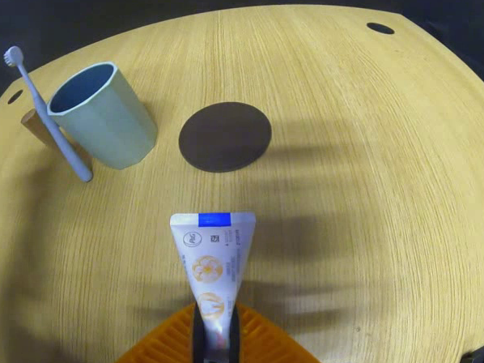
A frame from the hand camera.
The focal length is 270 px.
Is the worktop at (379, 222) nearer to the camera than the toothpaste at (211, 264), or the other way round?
The toothpaste.
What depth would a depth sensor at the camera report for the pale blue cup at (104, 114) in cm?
Roughly 19.0 cm.
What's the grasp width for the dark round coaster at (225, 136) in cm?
Roughly 9.0 cm.
